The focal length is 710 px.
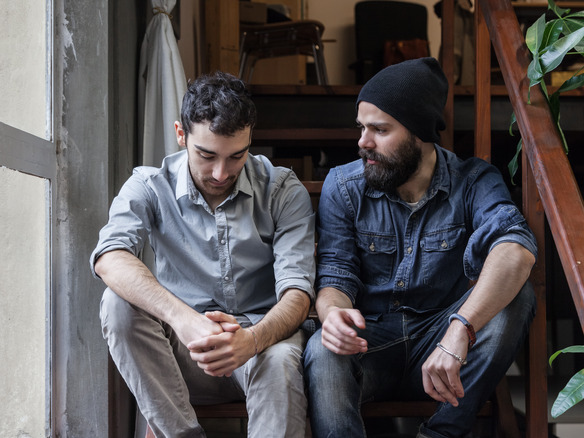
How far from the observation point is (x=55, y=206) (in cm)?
201

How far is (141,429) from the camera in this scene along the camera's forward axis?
2.10 metres

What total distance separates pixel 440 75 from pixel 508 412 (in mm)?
891

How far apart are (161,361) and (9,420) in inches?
20.4

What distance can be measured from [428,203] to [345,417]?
2.00 feet

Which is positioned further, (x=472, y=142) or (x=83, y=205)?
(x=472, y=142)

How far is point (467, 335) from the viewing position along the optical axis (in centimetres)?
150

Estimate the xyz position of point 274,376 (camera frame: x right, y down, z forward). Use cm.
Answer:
(-4, 32, 146)

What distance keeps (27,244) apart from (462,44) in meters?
3.38

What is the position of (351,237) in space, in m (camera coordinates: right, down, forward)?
(0.15, 0.05, 1.79)

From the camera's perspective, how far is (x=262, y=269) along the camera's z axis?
1794mm

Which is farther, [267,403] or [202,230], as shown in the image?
[202,230]

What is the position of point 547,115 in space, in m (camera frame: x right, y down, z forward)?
(0.53, -0.22, 1.48)

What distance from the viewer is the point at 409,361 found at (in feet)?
5.59

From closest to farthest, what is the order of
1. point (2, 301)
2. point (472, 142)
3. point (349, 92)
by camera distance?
point (2, 301), point (349, 92), point (472, 142)

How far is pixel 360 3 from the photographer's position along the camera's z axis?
5.30 m

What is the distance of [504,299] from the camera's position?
5.05ft

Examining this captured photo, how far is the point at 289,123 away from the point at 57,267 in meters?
1.20

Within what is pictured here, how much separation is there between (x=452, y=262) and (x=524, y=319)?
0.80 ft

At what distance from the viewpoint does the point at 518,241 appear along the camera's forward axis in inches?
62.2

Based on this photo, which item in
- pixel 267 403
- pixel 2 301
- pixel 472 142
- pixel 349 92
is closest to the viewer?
pixel 267 403

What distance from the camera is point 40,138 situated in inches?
75.3
